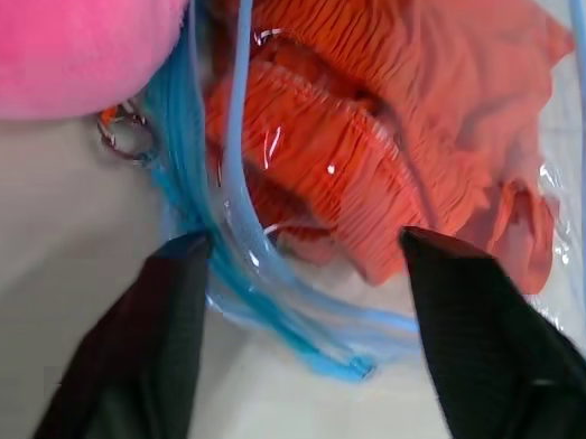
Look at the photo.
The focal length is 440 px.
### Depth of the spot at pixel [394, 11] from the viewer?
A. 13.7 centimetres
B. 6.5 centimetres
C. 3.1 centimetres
A

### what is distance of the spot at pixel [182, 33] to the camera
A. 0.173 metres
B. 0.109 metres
B

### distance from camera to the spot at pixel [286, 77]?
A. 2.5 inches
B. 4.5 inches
B

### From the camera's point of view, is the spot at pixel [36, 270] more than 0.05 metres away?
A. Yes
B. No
A

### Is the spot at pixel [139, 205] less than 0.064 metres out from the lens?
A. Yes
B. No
B

